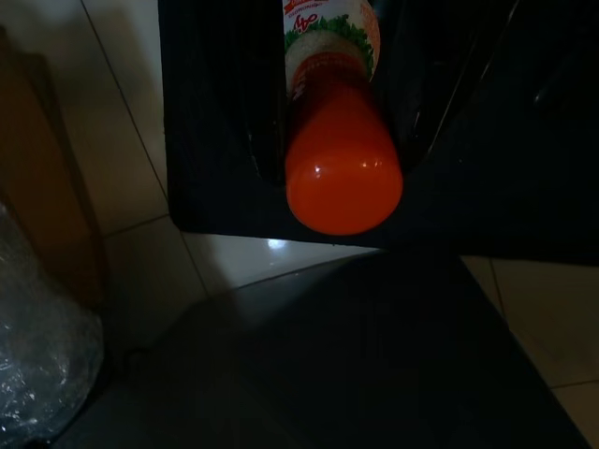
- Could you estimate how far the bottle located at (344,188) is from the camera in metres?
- 0.073 m
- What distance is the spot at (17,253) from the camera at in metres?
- 0.523 m
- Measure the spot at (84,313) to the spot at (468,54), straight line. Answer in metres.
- 0.645 m
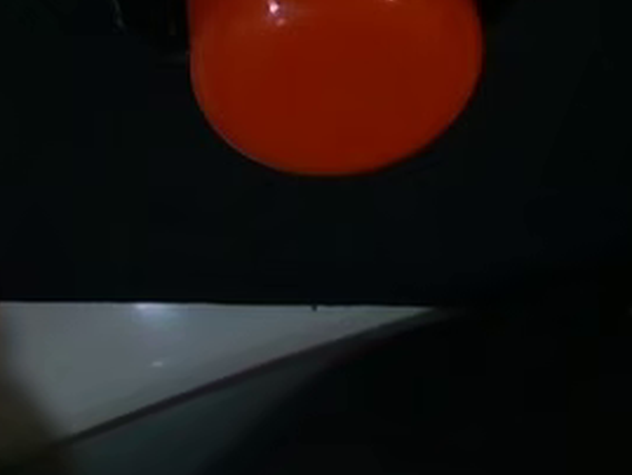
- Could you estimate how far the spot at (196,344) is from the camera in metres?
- 0.762 m
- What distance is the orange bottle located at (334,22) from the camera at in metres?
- 0.069 m
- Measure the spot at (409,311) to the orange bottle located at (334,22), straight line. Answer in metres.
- 0.685 m
